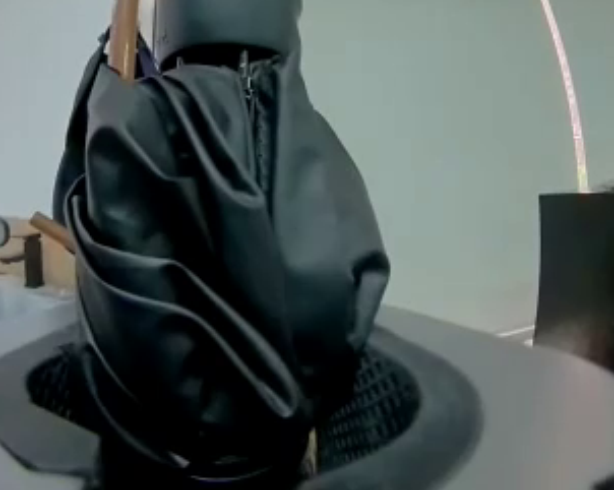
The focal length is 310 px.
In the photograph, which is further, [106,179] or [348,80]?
[348,80]

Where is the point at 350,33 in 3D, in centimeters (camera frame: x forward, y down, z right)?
(106.2, -81.6, 22.2)

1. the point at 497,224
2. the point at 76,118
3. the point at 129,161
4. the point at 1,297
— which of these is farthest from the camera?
the point at 497,224

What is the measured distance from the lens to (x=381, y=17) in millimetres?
1064

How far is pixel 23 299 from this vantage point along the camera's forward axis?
76.5 centimetres

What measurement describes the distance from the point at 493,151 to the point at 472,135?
0.115 metres

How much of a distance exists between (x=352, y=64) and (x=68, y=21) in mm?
1195

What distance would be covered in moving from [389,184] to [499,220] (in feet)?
1.674

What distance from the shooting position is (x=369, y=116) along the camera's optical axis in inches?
44.53

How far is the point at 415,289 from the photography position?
127.3 centimetres

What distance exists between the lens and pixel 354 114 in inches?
44.21

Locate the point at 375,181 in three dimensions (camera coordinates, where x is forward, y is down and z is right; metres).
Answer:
(1.179, -0.226, 0.261)

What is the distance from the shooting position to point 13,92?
2.503ft

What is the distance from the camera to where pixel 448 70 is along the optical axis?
1135 millimetres

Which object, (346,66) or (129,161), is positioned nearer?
(129,161)

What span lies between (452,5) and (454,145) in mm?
634

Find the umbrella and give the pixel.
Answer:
(212, 226)

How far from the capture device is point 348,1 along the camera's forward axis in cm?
103.6
